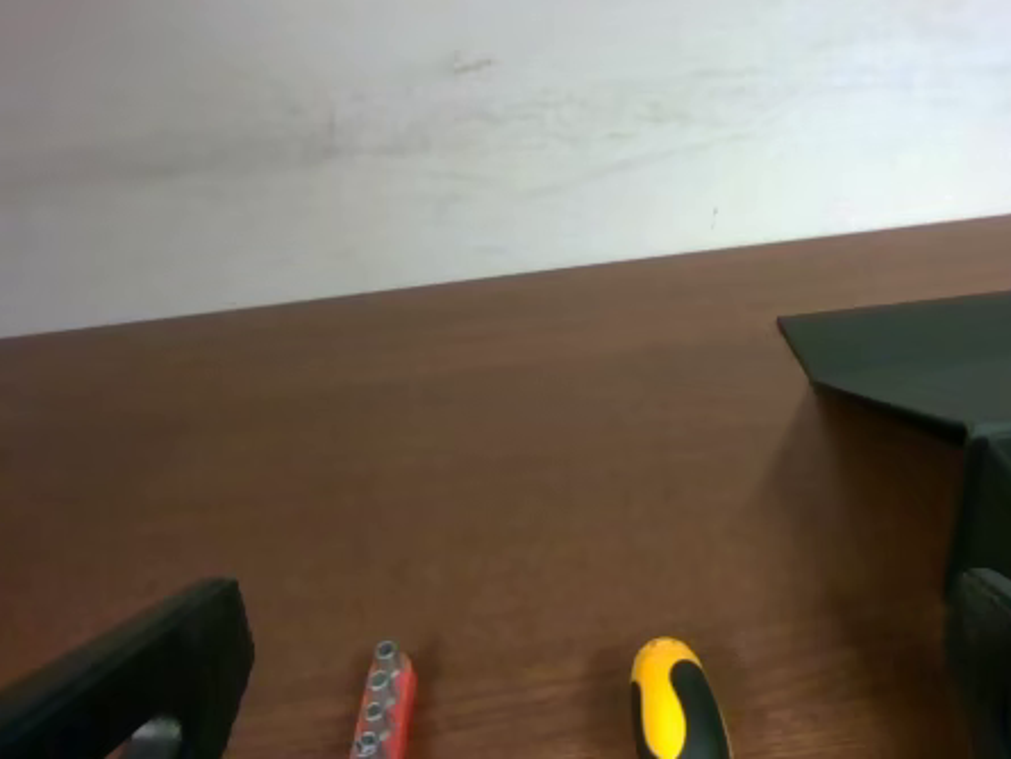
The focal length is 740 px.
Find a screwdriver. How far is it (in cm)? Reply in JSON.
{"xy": [673, 701], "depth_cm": 24.0}
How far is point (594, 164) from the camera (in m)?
0.601
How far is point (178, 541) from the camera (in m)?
0.378
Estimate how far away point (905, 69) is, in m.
0.584
